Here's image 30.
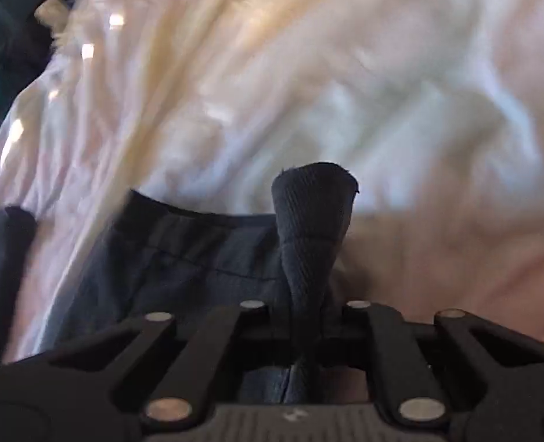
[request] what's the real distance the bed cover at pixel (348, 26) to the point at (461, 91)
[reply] 92 millimeters.
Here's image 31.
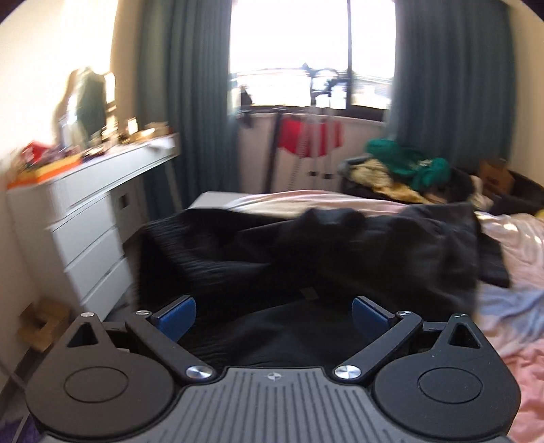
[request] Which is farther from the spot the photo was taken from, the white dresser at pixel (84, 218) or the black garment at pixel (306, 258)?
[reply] The white dresser.
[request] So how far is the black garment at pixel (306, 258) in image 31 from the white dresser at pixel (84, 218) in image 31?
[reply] 993 millimeters.
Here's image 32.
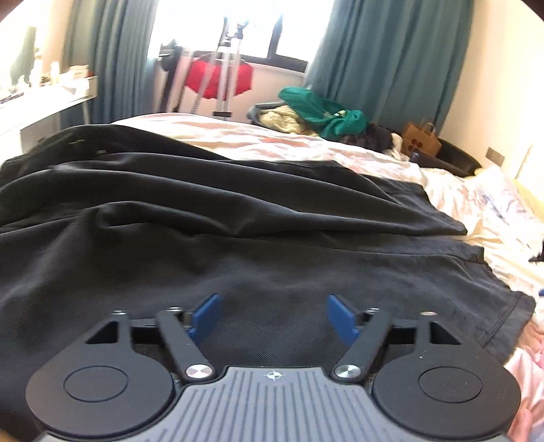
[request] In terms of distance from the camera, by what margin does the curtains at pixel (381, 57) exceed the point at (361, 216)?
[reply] 1017 millimeters.
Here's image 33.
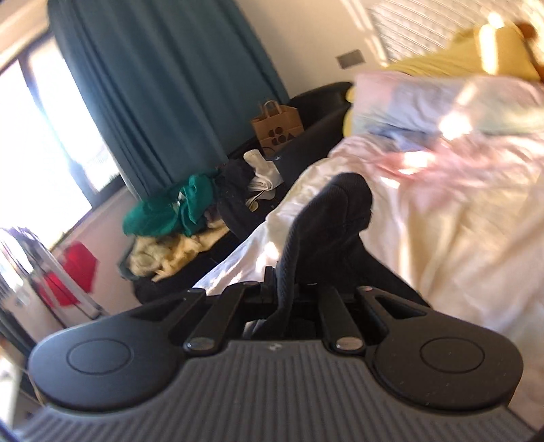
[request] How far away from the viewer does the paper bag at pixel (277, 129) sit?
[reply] 1515 millimeters.
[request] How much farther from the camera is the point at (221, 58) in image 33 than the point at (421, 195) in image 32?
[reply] 932 millimeters.
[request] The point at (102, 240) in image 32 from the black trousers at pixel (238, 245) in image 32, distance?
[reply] 148 millimeters.
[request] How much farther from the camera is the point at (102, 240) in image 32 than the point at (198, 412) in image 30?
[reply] 154 millimeters.
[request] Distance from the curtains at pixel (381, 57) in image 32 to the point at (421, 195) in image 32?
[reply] 1536 millimeters.
